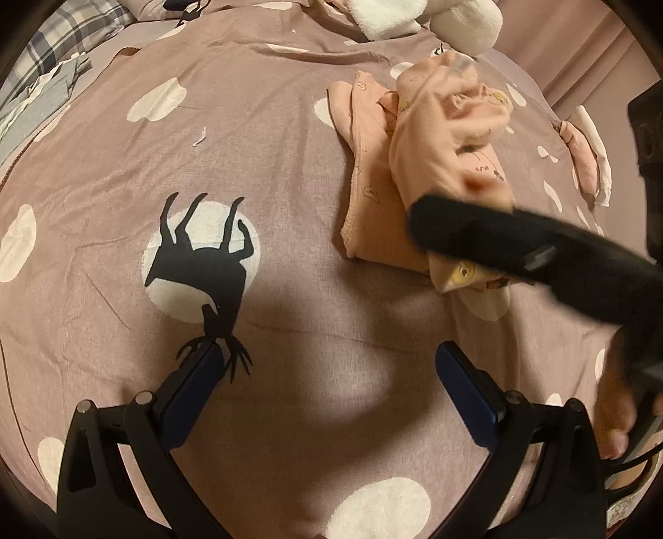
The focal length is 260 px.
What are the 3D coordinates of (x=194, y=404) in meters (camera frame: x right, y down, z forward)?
(-0.050, 0.048, 0.073)

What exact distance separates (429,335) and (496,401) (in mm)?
76

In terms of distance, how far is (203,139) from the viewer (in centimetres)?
14.6

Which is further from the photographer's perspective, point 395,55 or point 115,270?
point 395,55

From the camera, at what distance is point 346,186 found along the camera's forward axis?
16.4 centimetres

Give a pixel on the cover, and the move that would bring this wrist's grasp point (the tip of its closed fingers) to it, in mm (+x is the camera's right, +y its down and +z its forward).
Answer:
(289, 165), offset (-27, -104, 25)

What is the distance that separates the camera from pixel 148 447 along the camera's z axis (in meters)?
0.04

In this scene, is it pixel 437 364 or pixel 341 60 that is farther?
pixel 341 60

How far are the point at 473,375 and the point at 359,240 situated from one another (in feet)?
0.29

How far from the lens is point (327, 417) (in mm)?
108

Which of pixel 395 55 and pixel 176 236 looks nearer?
pixel 176 236

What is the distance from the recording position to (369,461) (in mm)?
101

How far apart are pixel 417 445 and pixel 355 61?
1.321ft

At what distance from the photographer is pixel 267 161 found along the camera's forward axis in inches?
6.00

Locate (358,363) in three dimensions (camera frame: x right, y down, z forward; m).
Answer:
(0.013, 0.047, 0.122)

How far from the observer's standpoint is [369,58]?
0.26 m

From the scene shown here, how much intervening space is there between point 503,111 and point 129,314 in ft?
0.88

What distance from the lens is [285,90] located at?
0.19 metres
